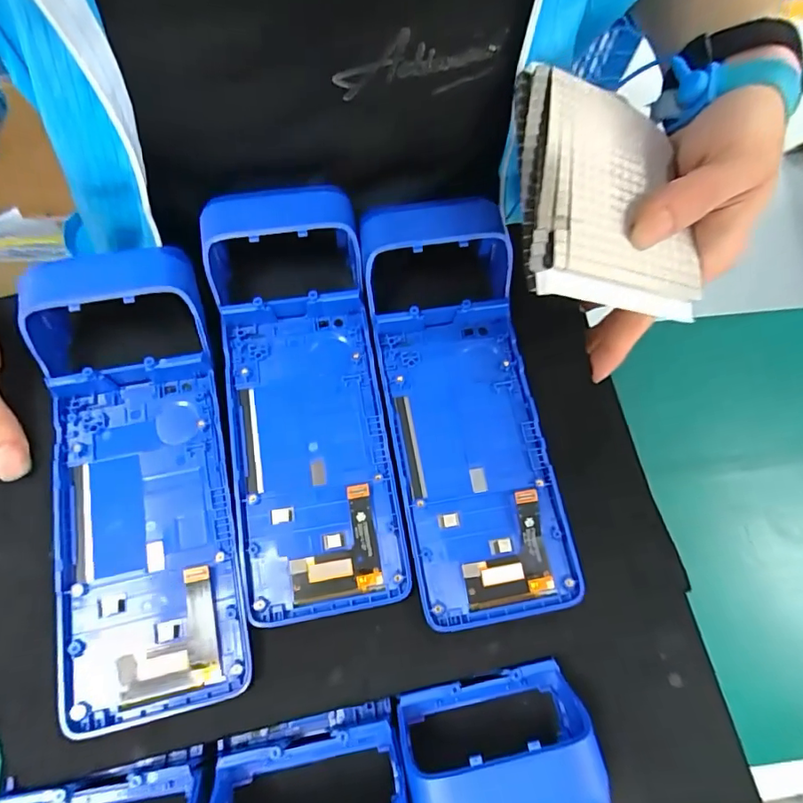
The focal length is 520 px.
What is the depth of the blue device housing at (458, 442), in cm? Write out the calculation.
Opposite edges: (423, 203), (508, 620)
True size ≈ 22.8 cm
Apparent size = √((508 − 423)² + (620 − 203)²) = 426 px
Depth = focal length × true size / apparent size = 520 × 22.8 / 426 = 27.8 cm
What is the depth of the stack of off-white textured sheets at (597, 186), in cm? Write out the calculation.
Opposite edges: (526, 68), (691, 320)
True size ≈ 14.9 cm
Apparent size = √((691 − 526)² + (320 − 68)²) = 301 px
Depth = focal length × true size / apparent size = 520 × 14.9 / 301 = 25.7 cm
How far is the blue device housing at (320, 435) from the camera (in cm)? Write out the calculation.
Opposite edges: (278, 189), (334, 614)
True size ≈ 22.2 cm
Apparent size = √((334 − 278)² + (614 − 189)²) = 429 px
Depth = focal length × true size / apparent size = 520 × 22.2 / 429 = 26.9 cm
